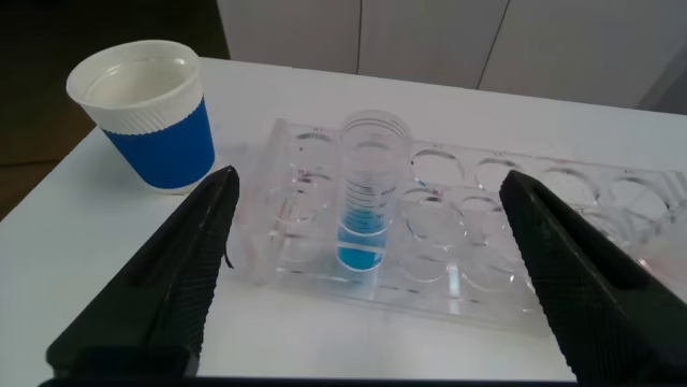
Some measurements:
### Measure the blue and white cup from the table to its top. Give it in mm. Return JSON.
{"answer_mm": 90}

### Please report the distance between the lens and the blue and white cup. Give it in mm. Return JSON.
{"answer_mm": 236}

